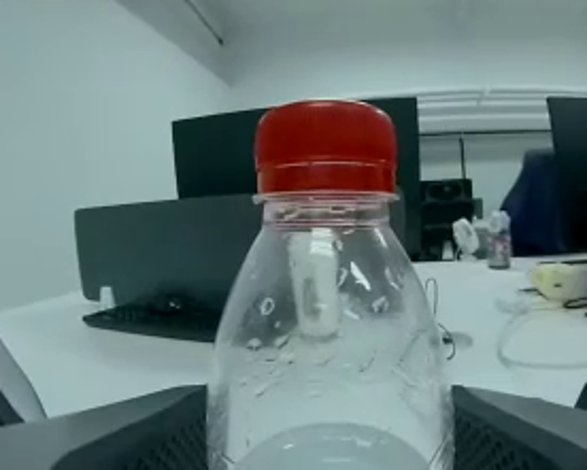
**Question:** Has the surface at (x=120, y=385) got more than 50 centimeters of space between it and the camera?
**Answer:** no

**Question:** how much behind the surface at (x=322, y=241) is the surface at (x=88, y=264)
I need it in centimetres. Round it. Just the number.
**Answer:** 70

**Question:** camera to the surface at (x=573, y=56) distance pls
I need it in centimetres. Round it. Just the number.
**Answer:** 222

**Question:** In terms of depth, which comes first from the camera: the surface at (x=279, y=47) or the surface at (x=96, y=7)?
**Answer:** surface at (x=96, y=7)

**Question:** How far into the scene is the surface at (x=69, y=177), counting from the camera? I need it in centimetres. Round it. Just the number.
**Answer:** 159

**Question:** Measure how far the surface at (x=88, y=264) and the surface at (x=120, y=385) are from each other. I need it in centimetres. Round it. Just the number.
**Answer:** 49

